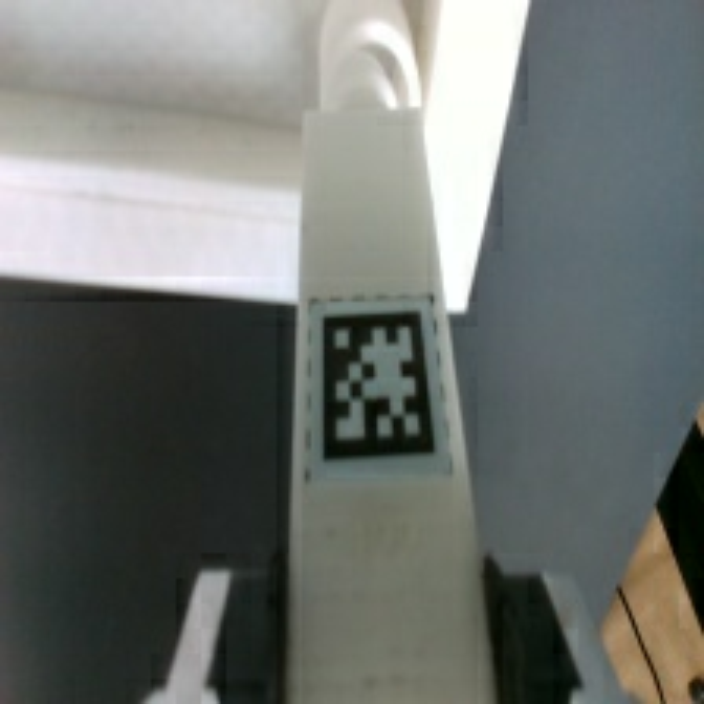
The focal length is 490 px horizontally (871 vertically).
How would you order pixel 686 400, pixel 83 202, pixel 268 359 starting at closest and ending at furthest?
pixel 83 202, pixel 268 359, pixel 686 400

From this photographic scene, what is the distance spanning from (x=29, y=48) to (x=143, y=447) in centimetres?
11.7

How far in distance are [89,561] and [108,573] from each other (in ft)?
0.036

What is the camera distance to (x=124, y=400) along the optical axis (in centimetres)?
23.8

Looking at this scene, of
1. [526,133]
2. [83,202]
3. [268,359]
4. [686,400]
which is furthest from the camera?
[686,400]

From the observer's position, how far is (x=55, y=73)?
0.176 meters

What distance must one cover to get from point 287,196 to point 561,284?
0.133m

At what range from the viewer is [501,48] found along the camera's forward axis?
0.520 feet

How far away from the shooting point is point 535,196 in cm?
21.2

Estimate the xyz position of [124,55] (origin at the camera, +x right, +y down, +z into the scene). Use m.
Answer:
(-0.082, -0.058, 0.176)

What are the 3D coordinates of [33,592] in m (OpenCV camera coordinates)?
(-0.187, 0.080, 0.287)

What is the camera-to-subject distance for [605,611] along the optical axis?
340 mm

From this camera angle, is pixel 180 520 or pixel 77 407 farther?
pixel 180 520

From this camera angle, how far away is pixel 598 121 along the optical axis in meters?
0.202

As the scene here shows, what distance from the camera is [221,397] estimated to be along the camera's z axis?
241 mm

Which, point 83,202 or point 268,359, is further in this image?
point 268,359

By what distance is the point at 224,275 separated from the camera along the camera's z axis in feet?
0.594

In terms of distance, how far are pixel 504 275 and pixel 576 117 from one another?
0.156ft

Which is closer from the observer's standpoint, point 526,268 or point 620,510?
point 526,268

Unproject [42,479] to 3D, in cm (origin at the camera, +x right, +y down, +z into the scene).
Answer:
(-16.0, 3.8, 25.3)

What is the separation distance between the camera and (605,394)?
10.25 inches

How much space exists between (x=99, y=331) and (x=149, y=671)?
6.39 inches
